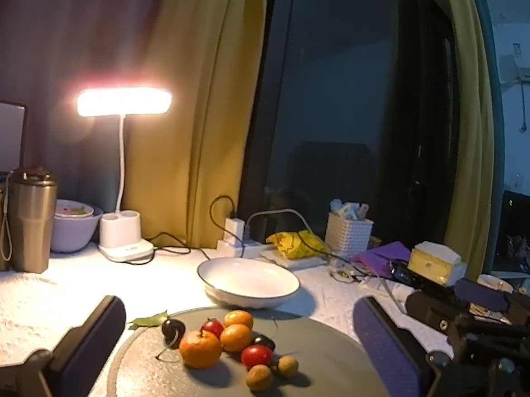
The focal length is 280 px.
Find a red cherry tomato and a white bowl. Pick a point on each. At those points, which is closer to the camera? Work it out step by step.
Red cherry tomato: pixel (255, 354), depth: about 26.2 cm
White bowl: pixel (247, 283), depth: about 48.7 cm
Comparison: 26.2 < 48.7
Closer to the camera: red cherry tomato
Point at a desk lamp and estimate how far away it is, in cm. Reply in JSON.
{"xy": [122, 242], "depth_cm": 52.9}
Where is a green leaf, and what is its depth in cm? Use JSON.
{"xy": [142, 322], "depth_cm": 32.0}
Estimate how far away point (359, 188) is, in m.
0.983
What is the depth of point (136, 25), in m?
0.464
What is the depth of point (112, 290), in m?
0.384
